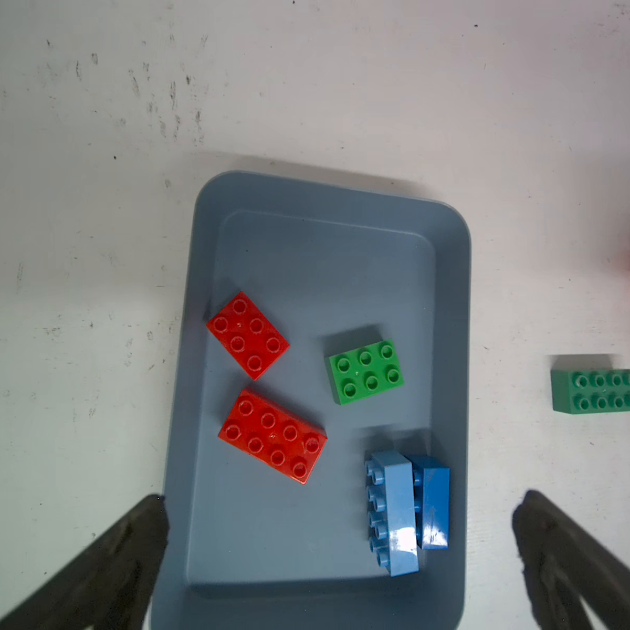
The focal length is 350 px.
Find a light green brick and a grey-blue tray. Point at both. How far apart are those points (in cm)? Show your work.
Light green brick: pixel (365, 370), depth: about 24.2 cm
Grey-blue tray: pixel (326, 262), depth: about 26.8 cm
Difference in the image plane: about 7.8 cm
Depth difference = 26.8 - 24.2 = 2.6 cm
Straight-line distance = sqrt(difference in the image plane^2 + depth difference^2) = sqrt(7.8^2 + 2.6^2) = 8.2 cm
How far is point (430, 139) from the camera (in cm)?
29.9
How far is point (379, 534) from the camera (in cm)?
22.5
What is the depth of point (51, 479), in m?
0.221
